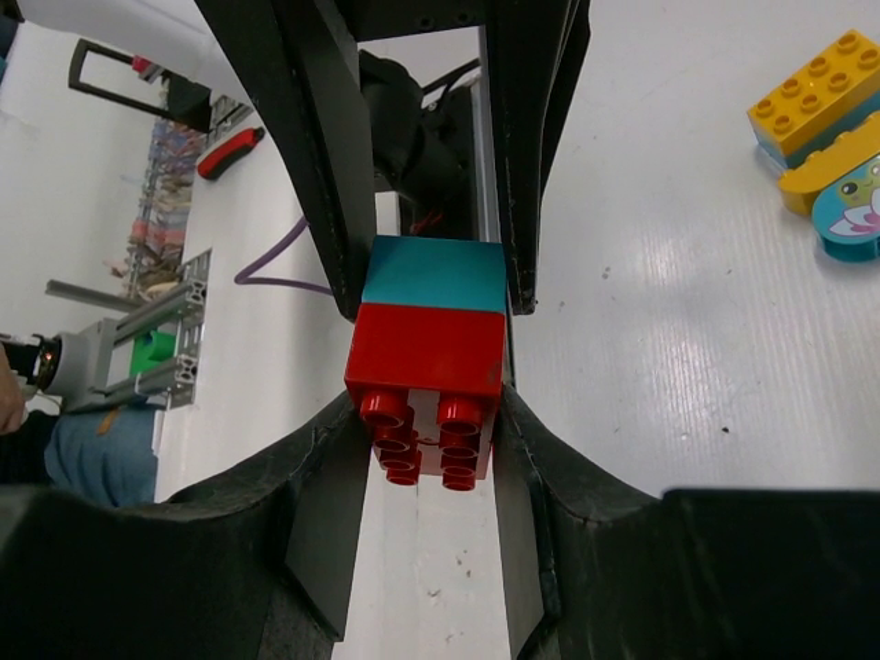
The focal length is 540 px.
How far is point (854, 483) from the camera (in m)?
0.278
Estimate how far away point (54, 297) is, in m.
1.908
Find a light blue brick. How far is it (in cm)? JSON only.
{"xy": [437, 274], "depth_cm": 11.9}
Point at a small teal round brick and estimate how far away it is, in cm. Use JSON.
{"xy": [847, 205], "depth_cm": 28.3}
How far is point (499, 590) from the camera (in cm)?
38.3
